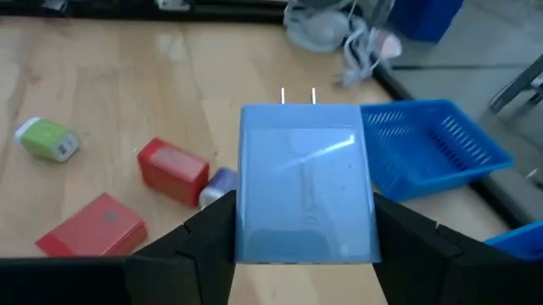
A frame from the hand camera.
1. How wide is the block seen at (306, 183), so I know how far to open the claw?
A) 3.6 inches
B) 7.6 inches
C) 1.7 inches
C) 1.7 inches
2. please estimate depth for the block seen at (306, 183)
A) 6.5 inches
B) 3.5 inches
B) 3.5 inches
